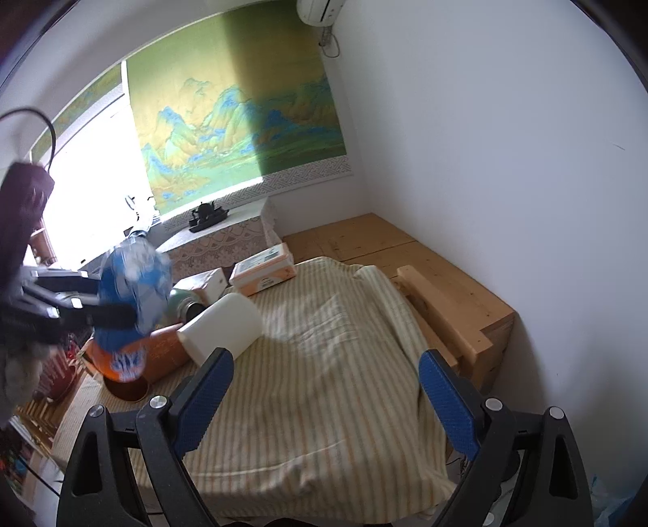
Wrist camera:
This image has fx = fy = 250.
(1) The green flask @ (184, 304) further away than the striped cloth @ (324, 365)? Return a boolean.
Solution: True
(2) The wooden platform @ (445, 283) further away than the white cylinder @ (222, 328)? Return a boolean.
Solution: True
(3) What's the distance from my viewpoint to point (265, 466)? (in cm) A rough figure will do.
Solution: 17 centimetres
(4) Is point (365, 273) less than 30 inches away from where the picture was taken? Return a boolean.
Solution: True
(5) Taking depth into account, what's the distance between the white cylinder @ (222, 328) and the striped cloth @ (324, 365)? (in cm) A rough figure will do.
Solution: 13 centimetres
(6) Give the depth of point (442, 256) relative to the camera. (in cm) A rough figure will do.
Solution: 103 centimetres
